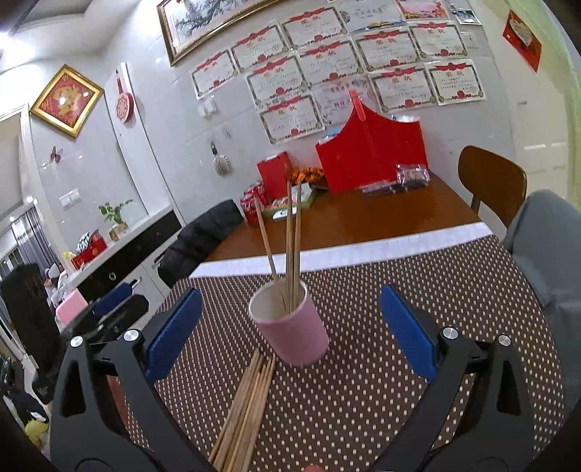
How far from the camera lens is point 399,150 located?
0.714 m

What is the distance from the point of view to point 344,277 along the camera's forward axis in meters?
0.423

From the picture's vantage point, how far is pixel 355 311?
0.336m

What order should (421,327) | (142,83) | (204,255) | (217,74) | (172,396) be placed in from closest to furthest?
(421,327) < (172,396) < (204,255) < (217,74) < (142,83)

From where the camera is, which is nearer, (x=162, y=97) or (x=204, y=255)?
(x=204, y=255)

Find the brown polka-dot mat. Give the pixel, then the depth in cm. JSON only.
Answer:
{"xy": [381, 345], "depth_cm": 25.9}

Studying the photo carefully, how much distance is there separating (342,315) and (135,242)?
126.8 centimetres

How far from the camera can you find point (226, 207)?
0.997 metres

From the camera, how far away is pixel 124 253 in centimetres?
101.2

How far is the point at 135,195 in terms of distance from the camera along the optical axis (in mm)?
1418

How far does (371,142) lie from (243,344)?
2.388 feet

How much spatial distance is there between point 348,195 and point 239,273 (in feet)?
1.585

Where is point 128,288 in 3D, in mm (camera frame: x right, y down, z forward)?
(-194, 76, 206)

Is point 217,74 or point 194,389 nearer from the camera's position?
point 194,389

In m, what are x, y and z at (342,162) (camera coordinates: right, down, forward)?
(0.190, -0.230, 0.807)

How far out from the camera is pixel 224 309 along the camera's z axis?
45.4cm

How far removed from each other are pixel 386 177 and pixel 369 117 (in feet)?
0.759

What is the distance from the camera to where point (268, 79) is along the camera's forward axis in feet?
2.925

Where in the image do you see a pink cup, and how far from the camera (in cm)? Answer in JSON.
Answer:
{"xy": [292, 325], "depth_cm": 24.2}
